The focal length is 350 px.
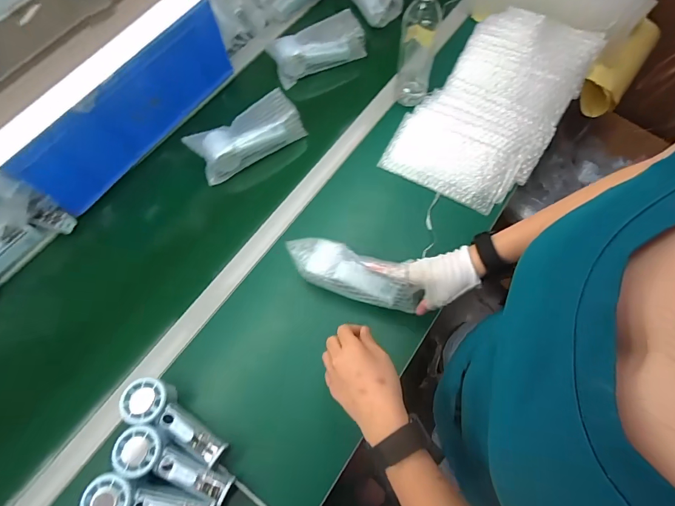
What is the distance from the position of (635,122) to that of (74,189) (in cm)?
139.6

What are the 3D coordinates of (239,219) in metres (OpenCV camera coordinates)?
(-0.259, -0.090, 0.949)

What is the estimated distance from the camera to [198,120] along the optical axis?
0.795 m

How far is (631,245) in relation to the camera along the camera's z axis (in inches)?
6.94

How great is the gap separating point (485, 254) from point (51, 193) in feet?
2.363

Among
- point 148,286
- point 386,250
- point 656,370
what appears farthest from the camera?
point 148,286

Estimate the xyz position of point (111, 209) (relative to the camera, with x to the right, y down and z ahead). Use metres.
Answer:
(-0.486, -0.093, 0.776)

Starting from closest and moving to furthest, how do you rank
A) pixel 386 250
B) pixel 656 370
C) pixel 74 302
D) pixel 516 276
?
pixel 656 370, pixel 516 276, pixel 386 250, pixel 74 302

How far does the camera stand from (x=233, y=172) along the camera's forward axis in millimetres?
696

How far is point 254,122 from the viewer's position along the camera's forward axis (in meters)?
0.680

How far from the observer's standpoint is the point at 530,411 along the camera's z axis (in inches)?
8.08

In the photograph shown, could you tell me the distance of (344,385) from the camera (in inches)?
14.56

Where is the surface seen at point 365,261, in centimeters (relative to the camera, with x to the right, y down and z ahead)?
(4.0, 1.2, 50.4)

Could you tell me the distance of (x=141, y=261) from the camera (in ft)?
2.687

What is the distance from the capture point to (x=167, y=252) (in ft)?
2.800

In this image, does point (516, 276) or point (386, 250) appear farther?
point (386, 250)

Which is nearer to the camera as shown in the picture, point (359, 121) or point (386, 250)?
point (386, 250)

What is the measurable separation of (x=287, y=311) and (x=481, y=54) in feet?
1.994

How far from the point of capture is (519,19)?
702 millimetres

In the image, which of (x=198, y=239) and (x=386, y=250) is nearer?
(x=386, y=250)

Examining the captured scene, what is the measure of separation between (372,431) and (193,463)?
269mm

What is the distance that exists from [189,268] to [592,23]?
1.006 metres

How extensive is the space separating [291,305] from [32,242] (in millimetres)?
475
